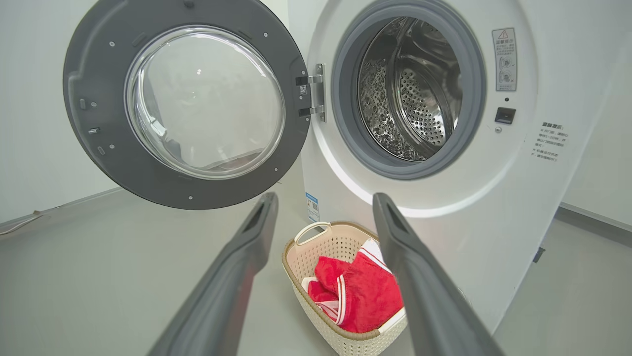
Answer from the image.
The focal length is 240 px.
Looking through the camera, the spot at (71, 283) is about 26.2 in away.
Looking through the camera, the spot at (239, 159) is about 20.7 in away.
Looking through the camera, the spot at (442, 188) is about 17.0 in away.
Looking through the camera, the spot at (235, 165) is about 20.6 in away.
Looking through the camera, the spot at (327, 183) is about 25.6 in away.
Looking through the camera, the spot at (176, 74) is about 16.8 in away.
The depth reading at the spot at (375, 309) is 17.5 in.
